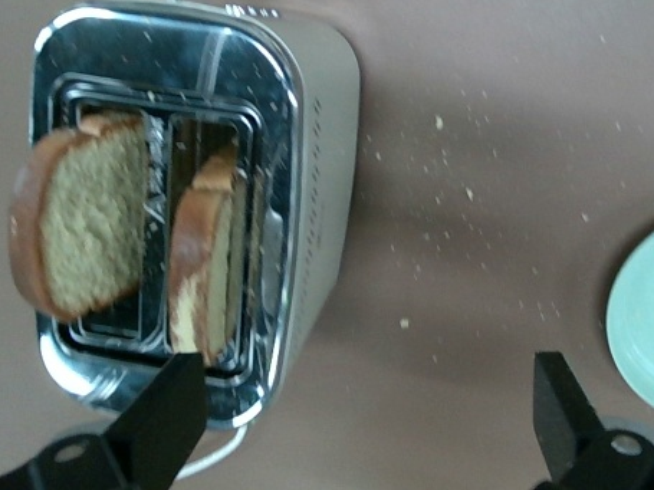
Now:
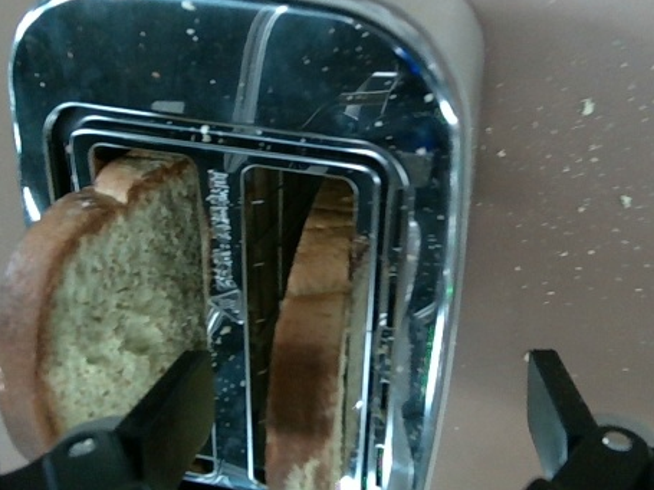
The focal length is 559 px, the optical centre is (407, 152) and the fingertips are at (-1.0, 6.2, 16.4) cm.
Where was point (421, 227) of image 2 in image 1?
[276, 155]
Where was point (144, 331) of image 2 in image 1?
[100, 225]
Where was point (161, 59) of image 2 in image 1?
[129, 51]
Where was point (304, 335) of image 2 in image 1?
[197, 204]
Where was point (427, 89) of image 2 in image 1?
[277, 71]
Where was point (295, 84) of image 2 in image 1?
[205, 67]
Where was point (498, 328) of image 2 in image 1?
[378, 299]
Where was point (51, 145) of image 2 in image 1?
[54, 101]
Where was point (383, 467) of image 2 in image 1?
[250, 339]
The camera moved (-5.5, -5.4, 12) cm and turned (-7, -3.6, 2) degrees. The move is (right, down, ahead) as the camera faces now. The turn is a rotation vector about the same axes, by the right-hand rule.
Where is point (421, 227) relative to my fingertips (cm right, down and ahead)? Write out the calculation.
In image 1: (276, 155)
Lens distortion: small
Corrected for the turn = (276, 155) rotated by (7, 3.6, -2) degrees = (311, 91)
Shift in y = 91 - 227 = -136 px
Pixels from centre = 91 - 152 = -61 px
Depth = (focal length * move down - pixels from centre * move ahead) / shift = (559 * (-5.4) - (-61) * 12) / (-136) = (-3018.6 - (-732)) / (-136) = -2286.6 / (-136) = 16.8 cm
Right of the camera = (x - centre x) * depth / focal length = (421 - 407) * 16.8 / 559 = 0.4 cm
Down from the camera = (y - centre y) * depth / focal length = (227 - 152) * 16.8 / 559 = 2.3 cm
From the fingertips = (right, down, depth) - fingertips = (0.4, 2.3, 16.8) - (-1.0, 6.2, 16.4) = (1.4, -3.9, 0.4) cm
Between the fingers? no
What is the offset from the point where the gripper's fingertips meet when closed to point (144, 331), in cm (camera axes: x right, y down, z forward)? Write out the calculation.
In image 1: (100, 225)
Lens distortion: small
Corrected for the turn = (100, 225) rotated by (7, 3.6, -2) degrees = (148, 165)
Shift in y = 165 - 331 = -166 px
Pixels from centre = 165 - 152 = 13 px
Depth = (focal length * move down - pixels from centre * move ahead) / shift = (559 * (-5.4) - 13 * 12) / (-166) = (-3018.6 - 156) / (-166) = -3174.6 / (-166) = 19.1 cm
Right of the camera = (x - centre x) * depth / focal length = (144 - 407) * 19.1 / 559 = -9.0 cm
Down from the camera = (y - centre y) * depth / focal length = (331 - 152) * 19.1 / 559 = 6.1 cm
From the fingertips = (right, down, depth) - fingertips = (-9.0, 6.1, 19.1) - (-1.0, 6.2, 16.4) = (-8.0, -0.1, 2.7) cm
Between the fingers? no
